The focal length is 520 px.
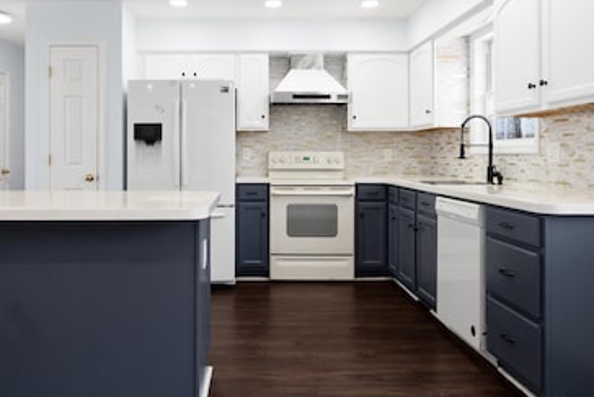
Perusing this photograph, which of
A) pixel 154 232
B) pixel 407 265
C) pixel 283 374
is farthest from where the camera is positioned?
pixel 407 265

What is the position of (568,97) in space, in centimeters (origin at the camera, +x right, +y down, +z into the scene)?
(131, -50, 260)

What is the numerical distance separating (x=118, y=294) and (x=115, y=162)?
259cm

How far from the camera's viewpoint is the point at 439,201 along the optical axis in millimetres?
3489

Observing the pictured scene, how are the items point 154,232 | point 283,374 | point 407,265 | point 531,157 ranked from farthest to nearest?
point 407,265 → point 531,157 → point 283,374 → point 154,232

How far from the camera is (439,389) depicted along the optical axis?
266 centimetres

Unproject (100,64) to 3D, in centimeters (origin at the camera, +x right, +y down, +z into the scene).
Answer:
(-175, -119, 440)

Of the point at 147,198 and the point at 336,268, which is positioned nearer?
the point at 147,198

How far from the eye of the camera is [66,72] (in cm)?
440

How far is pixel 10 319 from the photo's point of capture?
2.14m

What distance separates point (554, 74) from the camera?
8.86ft

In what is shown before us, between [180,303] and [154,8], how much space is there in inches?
132

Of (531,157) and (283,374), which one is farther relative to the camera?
(531,157)

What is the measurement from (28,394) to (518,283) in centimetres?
222

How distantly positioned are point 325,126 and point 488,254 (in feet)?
9.19

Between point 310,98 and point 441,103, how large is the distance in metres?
1.18

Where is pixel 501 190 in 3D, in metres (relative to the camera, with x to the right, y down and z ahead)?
(1.22, -0.06, 3.23)

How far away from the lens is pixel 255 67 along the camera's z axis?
4976 mm

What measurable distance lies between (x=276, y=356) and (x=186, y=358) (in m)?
0.89

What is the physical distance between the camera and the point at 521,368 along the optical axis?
8.46 ft

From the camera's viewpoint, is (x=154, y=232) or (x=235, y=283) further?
(x=235, y=283)

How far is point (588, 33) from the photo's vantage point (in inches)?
95.8

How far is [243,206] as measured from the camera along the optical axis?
4.73m
